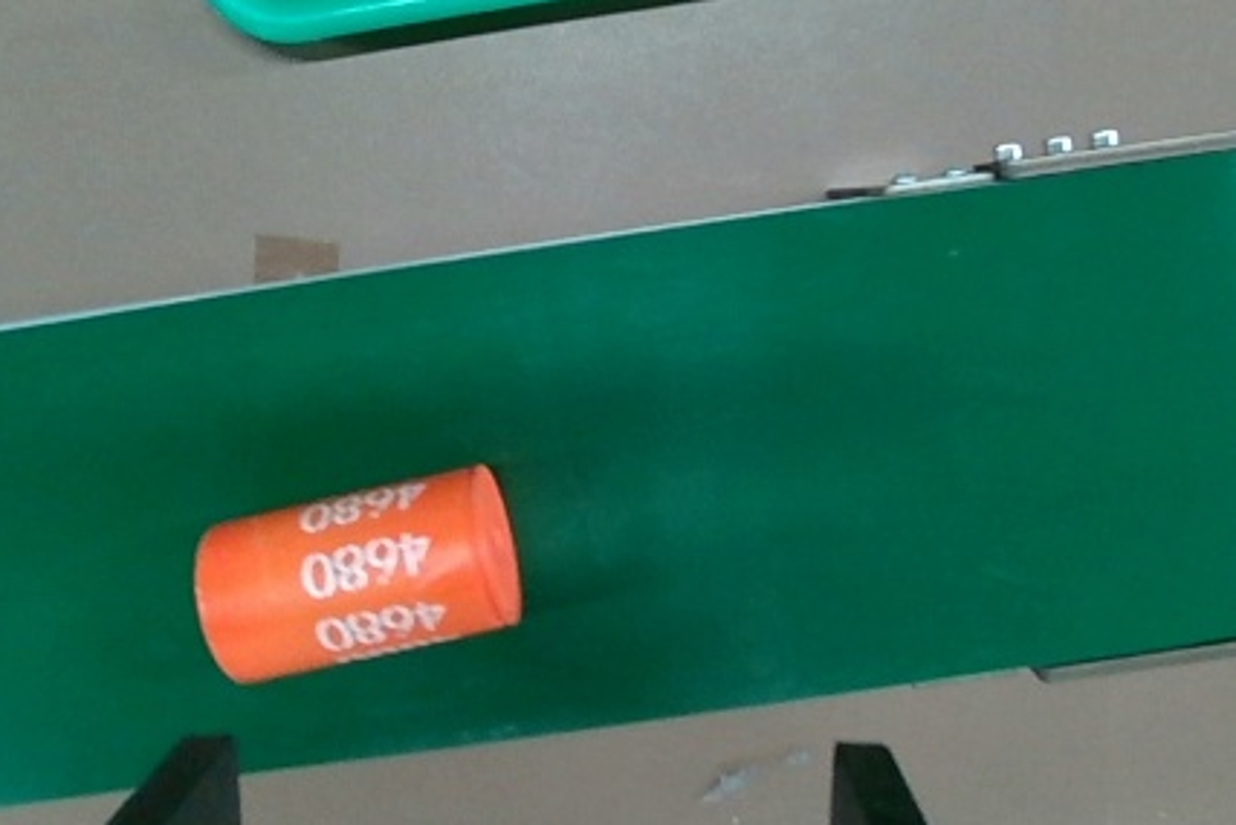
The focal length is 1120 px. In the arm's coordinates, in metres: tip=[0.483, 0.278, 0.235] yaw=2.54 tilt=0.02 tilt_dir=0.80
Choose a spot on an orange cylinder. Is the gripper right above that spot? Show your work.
Orange cylinder: pixel (383, 571)
Where the gripper would land: (578, 498)
Error right in the picture ≈ -0.047 m
Error up in the picture ≈ -0.006 m
Picture right, in the arm's axes = (cos(yaw), sin(yaw)) = (cos(2.54), sin(2.54)) = (-0.824, 0.566)
Picture up, in the arm's axes = (-sin(yaw), cos(yaw)) = (-0.566, -0.824)
Move = error right · picture right + error up · picture up = -0.047 · (-0.824, 0.566) + (-0.006) · (-0.566, -0.824) = (0.042, -0.022) m
Goal = tip + move = (0.483, 0.278) + (0.042, -0.022) = (0.525, 0.256) m
Length of the move = √(0.042² + (-0.022)²) = 0.047 m
Lined up (within 0.02 m)? 0.047 ≥ 0.02, so no
